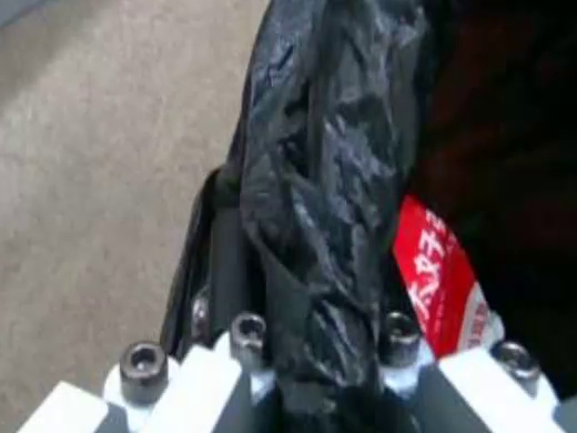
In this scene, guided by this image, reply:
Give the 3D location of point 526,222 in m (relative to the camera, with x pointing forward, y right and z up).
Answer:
(0.272, 0.114, -0.002)

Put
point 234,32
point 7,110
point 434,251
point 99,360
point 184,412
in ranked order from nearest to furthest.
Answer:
point 184,412 → point 434,251 → point 99,360 → point 7,110 → point 234,32

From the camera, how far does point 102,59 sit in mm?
561

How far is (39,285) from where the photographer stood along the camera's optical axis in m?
0.46

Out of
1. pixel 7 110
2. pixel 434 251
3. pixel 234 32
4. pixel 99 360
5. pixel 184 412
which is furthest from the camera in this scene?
pixel 234 32

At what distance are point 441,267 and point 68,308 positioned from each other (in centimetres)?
31.5

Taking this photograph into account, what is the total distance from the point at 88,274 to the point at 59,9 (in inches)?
9.54

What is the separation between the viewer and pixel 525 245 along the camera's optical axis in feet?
0.91

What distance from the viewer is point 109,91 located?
54.8 centimetres

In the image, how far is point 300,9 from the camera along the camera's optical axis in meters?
0.12

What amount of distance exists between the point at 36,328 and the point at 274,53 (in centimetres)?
39.7

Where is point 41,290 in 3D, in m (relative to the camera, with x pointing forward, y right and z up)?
(0.454, -0.215, -0.048)

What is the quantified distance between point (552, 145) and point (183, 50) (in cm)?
43.1

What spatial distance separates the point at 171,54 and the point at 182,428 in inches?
21.43

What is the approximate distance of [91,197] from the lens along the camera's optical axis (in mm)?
499

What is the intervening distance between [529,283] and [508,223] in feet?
0.09

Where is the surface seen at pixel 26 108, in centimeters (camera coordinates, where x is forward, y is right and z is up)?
(51.6, -26.1, 8.1)

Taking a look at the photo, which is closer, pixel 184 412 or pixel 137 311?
pixel 184 412

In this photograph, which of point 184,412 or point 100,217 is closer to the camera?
point 184,412

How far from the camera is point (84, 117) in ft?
1.74

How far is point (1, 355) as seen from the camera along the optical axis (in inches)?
16.78

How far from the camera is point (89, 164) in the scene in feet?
1.68

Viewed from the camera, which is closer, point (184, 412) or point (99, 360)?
point (184, 412)
